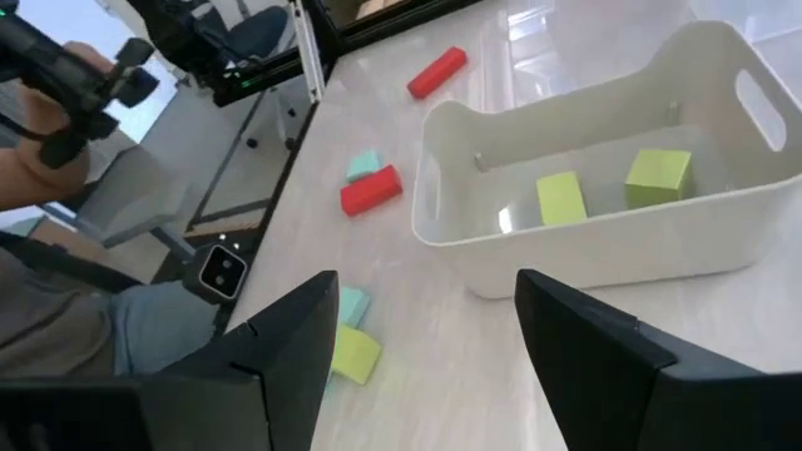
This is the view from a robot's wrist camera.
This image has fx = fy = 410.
Question: Would the yellow-green block @ [560, 199] have a smaller row number than the red block @ [441, 69] in an image array where row 0 is the top?
Answer: no

Question: Reading the objects left to right like words in a sentence, does the small teal block @ [366, 163] come before or after the yellow-green block @ [560, 199]?
Answer: before

Question: Making a two-panel strip of the yellow-green block @ [560, 199] and the small teal block @ [366, 163] arranged as they are in the photo, which panel goes on the right, the small teal block @ [366, 163] or the yellow-green block @ [560, 199]?
Answer: the yellow-green block

Question: If a loop walks image rows from top to bottom, which of the small teal block @ [366, 163] or the red block @ [441, 69] does it hit first?
Answer: the red block

Question: In a depth image where larger numbers mean farther from the camera, which would have the smaller value, the yellow-green block @ [560, 199] or the small teal block @ [366, 163]?
Answer: the yellow-green block

